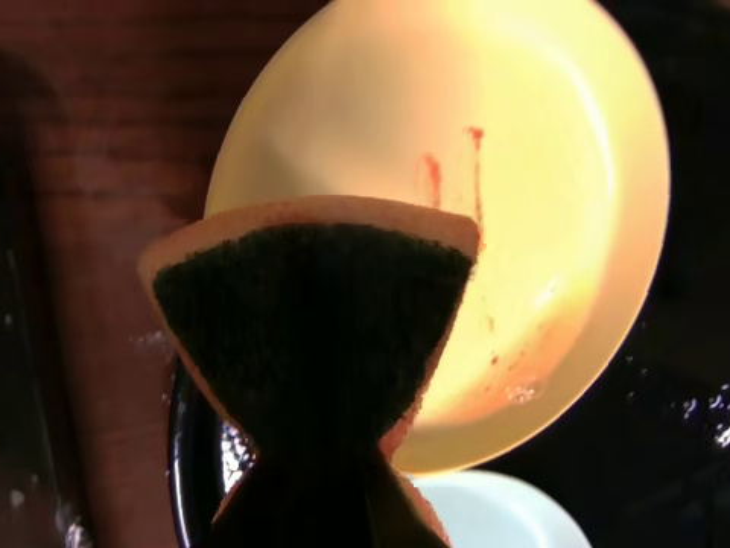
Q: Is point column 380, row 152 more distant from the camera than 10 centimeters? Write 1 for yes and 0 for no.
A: 1
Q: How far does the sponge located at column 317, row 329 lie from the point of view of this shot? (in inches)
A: The camera is 3.0 inches from the sponge located at column 317, row 329.
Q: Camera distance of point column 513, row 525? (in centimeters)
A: The depth is 23.8 centimeters.
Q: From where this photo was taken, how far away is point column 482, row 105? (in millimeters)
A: 187 millimeters, roughly.
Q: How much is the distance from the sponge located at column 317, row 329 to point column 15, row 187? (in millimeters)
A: Around 151 millimeters.
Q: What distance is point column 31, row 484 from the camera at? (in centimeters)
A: About 17.6 centimeters.
